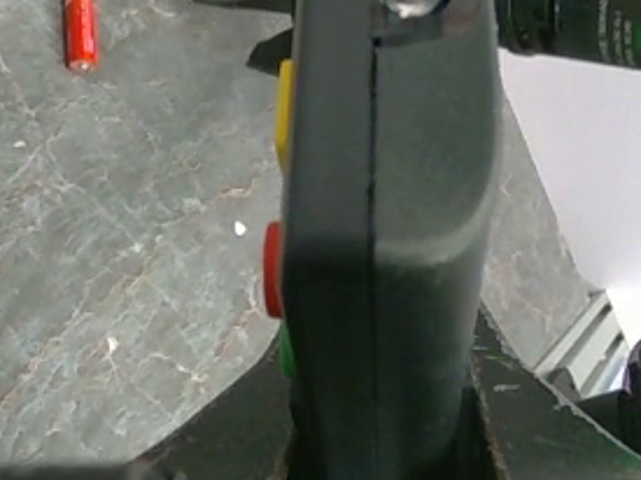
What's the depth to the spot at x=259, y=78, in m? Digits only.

0.46

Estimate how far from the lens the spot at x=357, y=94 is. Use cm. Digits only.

6

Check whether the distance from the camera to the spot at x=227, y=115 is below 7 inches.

No

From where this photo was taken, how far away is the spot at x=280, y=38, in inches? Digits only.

18

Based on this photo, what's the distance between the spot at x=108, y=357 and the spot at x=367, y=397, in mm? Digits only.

259

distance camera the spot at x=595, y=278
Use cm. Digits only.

83

